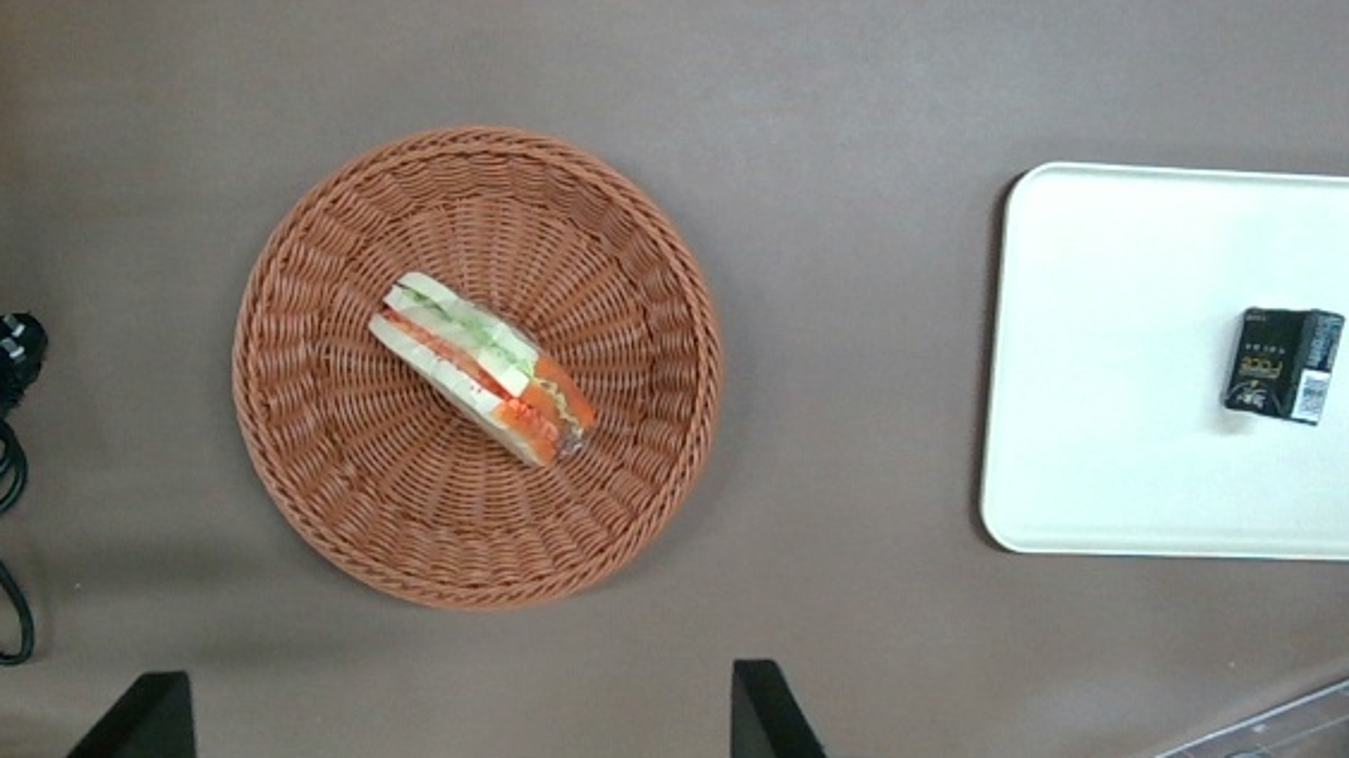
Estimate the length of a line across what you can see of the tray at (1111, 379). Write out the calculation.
True size ≈ 26.7 cm
Opposite edges: (1162, 556), (1172, 172)
Apparent size = sqrt((1172 - 1162)^2 + (556 - 172)^2) = 384 px
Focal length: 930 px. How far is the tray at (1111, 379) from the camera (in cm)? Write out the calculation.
Distance = focal length * true size / apparent size = 930 * 26.7 / 384 = 64.7 cm
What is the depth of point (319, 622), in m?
0.626
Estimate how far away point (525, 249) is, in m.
0.595
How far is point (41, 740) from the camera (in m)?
0.625
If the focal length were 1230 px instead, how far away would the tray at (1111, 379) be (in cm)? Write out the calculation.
Distance = focal length * true size / apparent size = 1230 * 26.7 / 384 = 85.5 cm
